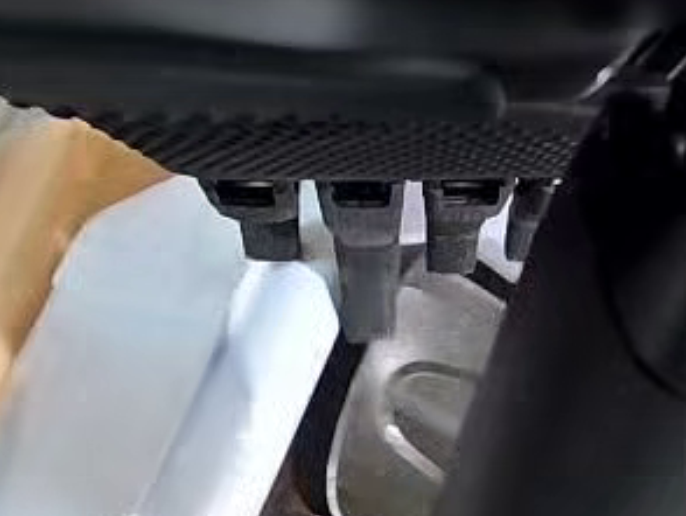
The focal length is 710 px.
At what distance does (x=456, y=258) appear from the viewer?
0.155 metres

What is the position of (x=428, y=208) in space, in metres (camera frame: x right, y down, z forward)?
(0.017, -0.009, 0.140)

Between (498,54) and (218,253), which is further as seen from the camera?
(218,253)

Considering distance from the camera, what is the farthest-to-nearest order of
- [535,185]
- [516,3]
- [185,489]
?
[185,489], [535,185], [516,3]

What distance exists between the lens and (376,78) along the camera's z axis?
6.5 centimetres

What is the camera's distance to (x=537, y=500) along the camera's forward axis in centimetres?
7.0

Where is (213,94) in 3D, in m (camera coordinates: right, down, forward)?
(-0.012, -0.015, 0.069)

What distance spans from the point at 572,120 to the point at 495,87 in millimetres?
12

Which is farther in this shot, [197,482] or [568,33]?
[197,482]

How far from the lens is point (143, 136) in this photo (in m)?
0.091

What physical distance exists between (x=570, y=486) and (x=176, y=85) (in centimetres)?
5.4

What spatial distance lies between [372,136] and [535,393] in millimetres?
35

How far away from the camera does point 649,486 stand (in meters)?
0.061

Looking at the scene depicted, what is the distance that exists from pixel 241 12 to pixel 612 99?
33 mm

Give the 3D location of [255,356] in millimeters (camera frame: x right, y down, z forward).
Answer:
(-24, 28, 203)

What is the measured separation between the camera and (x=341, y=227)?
14.7cm

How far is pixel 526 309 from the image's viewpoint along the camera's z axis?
70 millimetres

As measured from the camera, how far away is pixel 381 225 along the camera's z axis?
14.4 centimetres

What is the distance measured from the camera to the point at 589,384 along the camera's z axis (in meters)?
0.062

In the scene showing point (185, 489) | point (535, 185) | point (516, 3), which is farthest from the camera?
point (185, 489)

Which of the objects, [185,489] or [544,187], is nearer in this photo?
[544,187]

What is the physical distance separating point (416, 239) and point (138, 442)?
10.1cm
